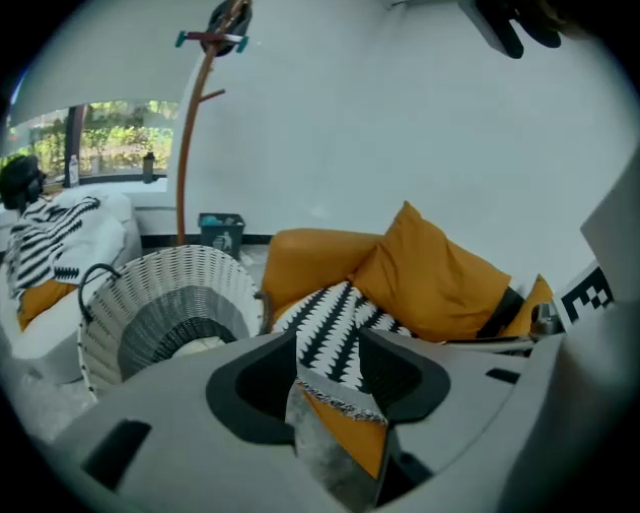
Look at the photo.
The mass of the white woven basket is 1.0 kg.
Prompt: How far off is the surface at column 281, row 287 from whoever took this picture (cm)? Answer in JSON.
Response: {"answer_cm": 36.7}

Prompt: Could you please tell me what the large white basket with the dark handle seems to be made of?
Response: It seems to be made of a woven, wicker-like material.

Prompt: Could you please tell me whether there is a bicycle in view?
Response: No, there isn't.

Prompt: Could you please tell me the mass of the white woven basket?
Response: The mass of the white woven basket is 1.0 kg.

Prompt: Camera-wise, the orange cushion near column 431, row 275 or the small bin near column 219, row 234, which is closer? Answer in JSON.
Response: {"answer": "orange cushion"}

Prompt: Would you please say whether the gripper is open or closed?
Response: The gripper appears to be open, with a gap between its two dark fingers.

